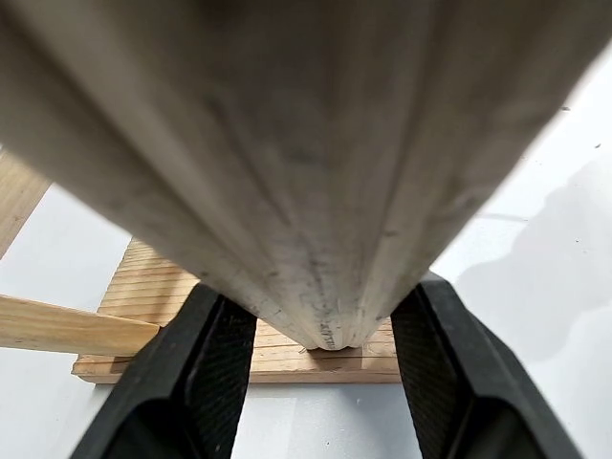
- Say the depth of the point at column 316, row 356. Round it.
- ~16 centimetres
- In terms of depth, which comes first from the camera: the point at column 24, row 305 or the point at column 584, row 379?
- The point at column 24, row 305
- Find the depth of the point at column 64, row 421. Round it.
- ~19 centimetres
